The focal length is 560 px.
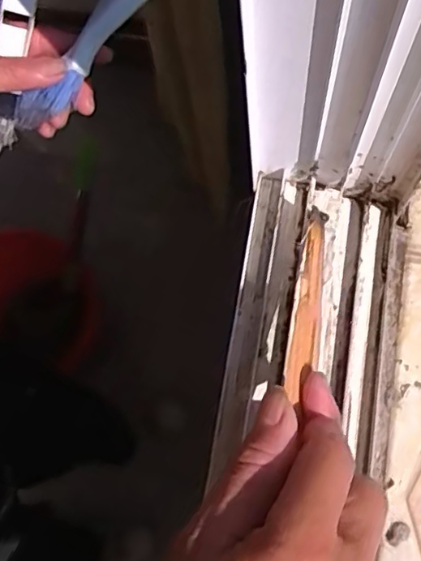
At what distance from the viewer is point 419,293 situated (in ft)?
0.911

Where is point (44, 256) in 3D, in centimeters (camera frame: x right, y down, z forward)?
(-31.0, -4.9, 109.8)

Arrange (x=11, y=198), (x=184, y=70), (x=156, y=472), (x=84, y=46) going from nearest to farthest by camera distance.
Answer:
(x=84, y=46)
(x=184, y=70)
(x=156, y=472)
(x=11, y=198)

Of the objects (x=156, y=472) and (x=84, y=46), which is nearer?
(x=84, y=46)

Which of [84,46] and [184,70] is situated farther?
[184,70]

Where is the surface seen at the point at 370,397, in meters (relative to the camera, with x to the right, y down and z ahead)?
(0.079, 0.057, 0.273)

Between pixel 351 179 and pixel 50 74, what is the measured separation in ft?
0.646

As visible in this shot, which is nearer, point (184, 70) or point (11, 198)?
point (184, 70)

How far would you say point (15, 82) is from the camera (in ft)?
1.121

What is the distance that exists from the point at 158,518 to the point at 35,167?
869 millimetres

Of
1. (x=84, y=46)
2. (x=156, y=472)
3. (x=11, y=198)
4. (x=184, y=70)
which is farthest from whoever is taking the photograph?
(x=11, y=198)

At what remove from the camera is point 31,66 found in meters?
0.341

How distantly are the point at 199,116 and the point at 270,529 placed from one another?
0.778 m

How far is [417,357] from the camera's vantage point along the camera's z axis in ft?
0.890

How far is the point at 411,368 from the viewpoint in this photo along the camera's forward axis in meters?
0.271

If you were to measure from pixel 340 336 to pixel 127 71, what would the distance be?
150.3cm

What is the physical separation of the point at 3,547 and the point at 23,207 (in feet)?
3.612

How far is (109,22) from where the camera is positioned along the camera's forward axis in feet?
1.097

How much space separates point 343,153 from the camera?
25.8 cm

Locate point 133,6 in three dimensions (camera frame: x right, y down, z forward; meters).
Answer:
(-0.046, -0.165, 0.330)

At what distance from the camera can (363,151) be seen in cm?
24.3

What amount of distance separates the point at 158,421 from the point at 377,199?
1.042 metres

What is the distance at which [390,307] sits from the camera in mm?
280
